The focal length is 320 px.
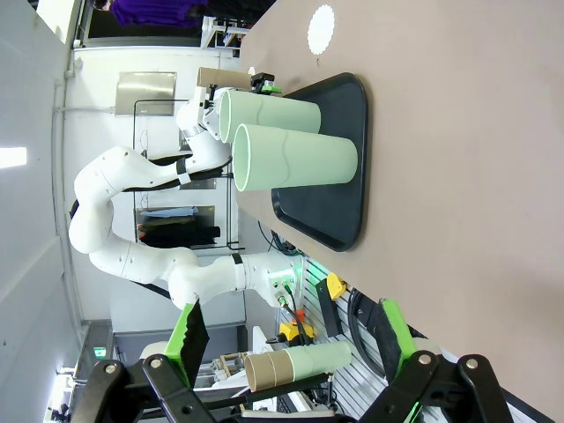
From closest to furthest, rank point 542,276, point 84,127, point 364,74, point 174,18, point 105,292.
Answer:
point 542,276
point 364,74
point 174,18
point 84,127
point 105,292

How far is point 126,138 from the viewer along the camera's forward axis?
3.67 m

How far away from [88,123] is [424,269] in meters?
4.34

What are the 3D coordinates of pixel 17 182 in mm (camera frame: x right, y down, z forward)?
(-2577, -349, 2270)

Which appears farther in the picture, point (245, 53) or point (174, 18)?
point (174, 18)

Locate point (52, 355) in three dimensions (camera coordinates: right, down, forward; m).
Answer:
(-2.674, 1.559, 2.717)

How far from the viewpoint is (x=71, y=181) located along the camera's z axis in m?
3.48

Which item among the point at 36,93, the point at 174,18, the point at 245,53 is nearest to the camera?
the point at 245,53

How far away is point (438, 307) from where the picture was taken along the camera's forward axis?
306mm

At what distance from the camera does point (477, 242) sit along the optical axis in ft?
0.85

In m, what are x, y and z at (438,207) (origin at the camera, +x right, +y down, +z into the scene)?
(0.157, -0.012, 0.305)

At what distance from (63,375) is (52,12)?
4.53 meters

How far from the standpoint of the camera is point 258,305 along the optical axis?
418.0 cm

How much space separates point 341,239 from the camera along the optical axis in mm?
479

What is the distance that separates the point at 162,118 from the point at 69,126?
129.7cm

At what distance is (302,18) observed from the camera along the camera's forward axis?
0.56m

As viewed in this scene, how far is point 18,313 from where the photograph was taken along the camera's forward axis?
2.07 metres

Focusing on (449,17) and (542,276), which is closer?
(542,276)

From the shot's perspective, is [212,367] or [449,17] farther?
[212,367]

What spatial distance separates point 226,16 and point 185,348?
8.465 ft

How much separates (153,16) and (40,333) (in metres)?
3.29

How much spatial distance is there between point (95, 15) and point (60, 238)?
3156 millimetres

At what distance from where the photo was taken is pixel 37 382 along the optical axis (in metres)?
2.20
